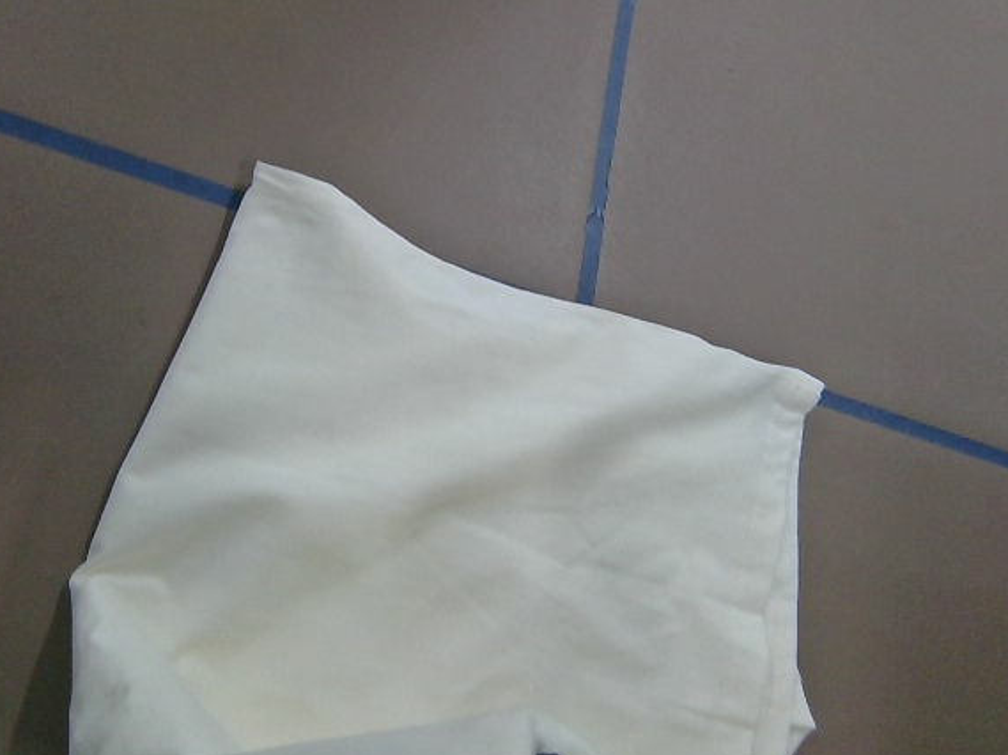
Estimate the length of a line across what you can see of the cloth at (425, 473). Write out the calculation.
Actual size ≈ 32.8 cm
Edges: (120, 470), (795, 477)
Apparent size = √((795 − 120)² + (477 − 470)²) = 675 px
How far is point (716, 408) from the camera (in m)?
0.427
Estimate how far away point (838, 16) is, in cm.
54.5
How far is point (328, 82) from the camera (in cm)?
40.9
